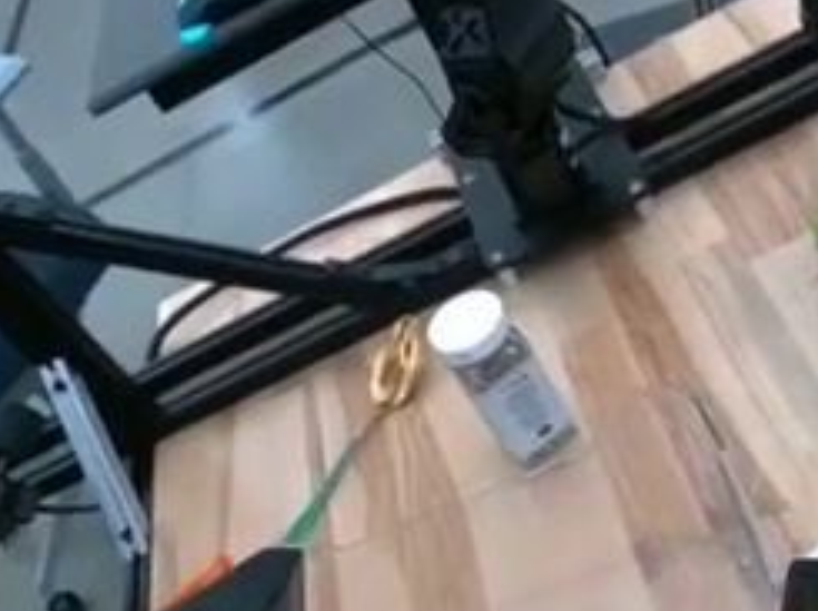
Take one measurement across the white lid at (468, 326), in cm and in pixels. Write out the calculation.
Real size ≈ 4.6 cm
Edges: (427, 334), (506, 320)
Size in the image = √((506 - 427)² + (334 - 320)²) = 80 px
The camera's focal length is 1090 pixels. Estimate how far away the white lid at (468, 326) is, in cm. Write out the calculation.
Depth = focal length · real size / size in the image = 1090 · 4.6 / 80 = 62.7 cm
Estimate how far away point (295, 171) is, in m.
2.758
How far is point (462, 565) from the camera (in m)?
0.638
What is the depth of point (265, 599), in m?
0.092
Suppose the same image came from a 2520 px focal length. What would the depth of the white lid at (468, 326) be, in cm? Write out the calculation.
Depth = focal length · real size / size in the image = 2520 · 4.6 / 80 = 144.9 cm
